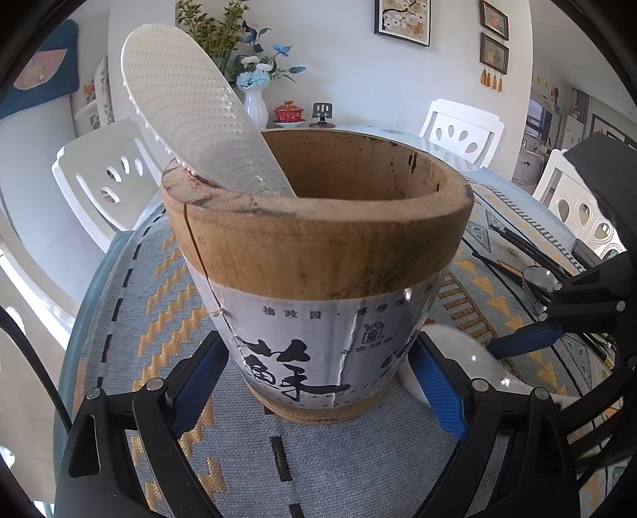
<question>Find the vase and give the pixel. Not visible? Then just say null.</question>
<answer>(254, 104)</answer>
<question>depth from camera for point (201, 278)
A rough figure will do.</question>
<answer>6 cm</answer>
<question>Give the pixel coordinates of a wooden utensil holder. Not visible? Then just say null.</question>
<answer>(318, 259)</answer>
